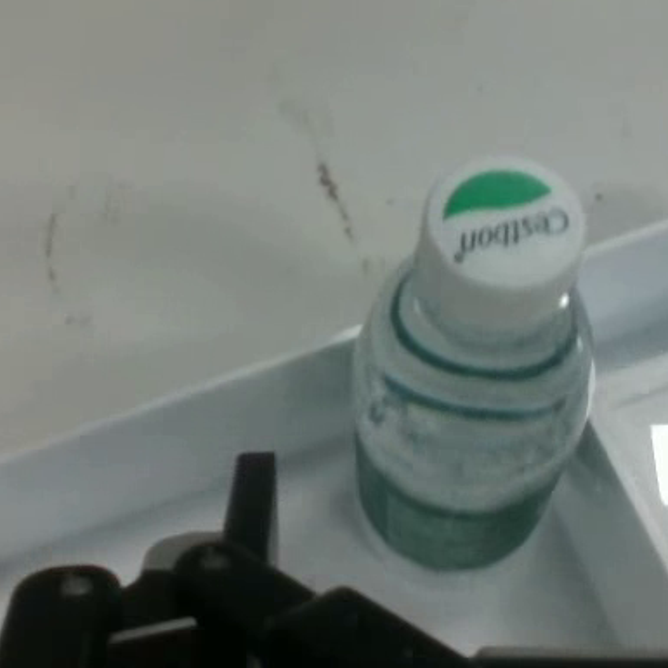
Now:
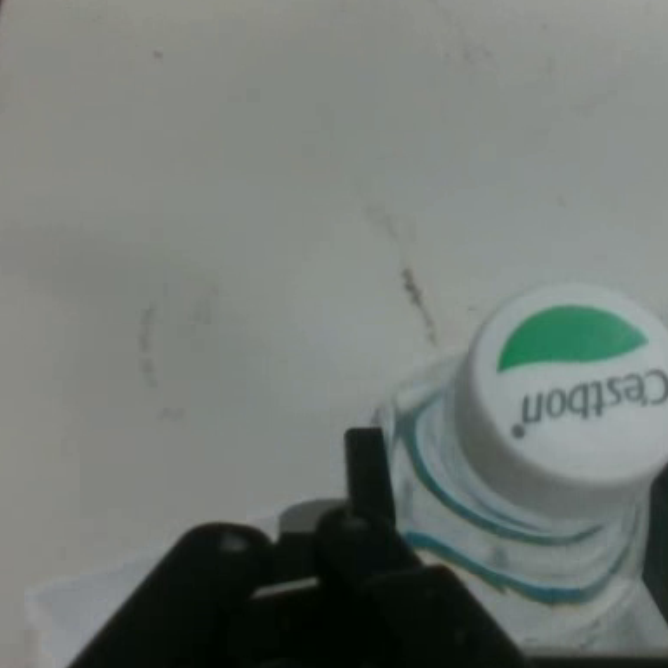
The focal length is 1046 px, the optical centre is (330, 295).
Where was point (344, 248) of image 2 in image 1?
[256, 145]
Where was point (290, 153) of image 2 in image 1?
[199, 49]
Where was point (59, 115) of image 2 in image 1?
out of view
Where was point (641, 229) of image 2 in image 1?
[564, 114]
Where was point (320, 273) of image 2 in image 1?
[231, 171]
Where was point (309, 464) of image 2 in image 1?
[222, 366]
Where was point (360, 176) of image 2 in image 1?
[272, 70]
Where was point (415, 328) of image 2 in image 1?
[331, 224]
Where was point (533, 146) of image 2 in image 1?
[453, 33]
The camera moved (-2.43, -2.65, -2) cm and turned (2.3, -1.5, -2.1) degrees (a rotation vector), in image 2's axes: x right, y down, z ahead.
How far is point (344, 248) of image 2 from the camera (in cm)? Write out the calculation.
In image 1: (256, 145)
Lens distortion: small
Without the rotation = (256, 145) rotated by (-2.3, 1.5, 2.1) degrees = (289, 186)
Disparity in y = 186 − 248 = -62 px
Pixels from centre = 186 − 295 = -109 px
Depth = (focal length × move down − pixels from centre × move ahead) / disparity = (1046 × (-2.65) − (-109) × (-2)) / (-62) = (-2771.9 − 218) / (-62) = -2989.9 / (-62) = 48.2 cm
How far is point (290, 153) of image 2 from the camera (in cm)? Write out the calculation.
In image 1: (199, 49)
Lens distortion: small
Without the rotation = (199, 49) rotated by (-2.3, 1.5, 2.1) degrees = (236, 89)
Disparity in y = 89 − 153 = -64 px
Pixels from centre = 89 − 295 = -206 px
Depth = (focal length × move down − pixels from centre × move ahead) / disparity = (1046 × (-2.65) − (-206) × (-2)) / (-64) = (-2771.9 − 412) / (-64) = -3183.9 / (-64) = 49.7 cm
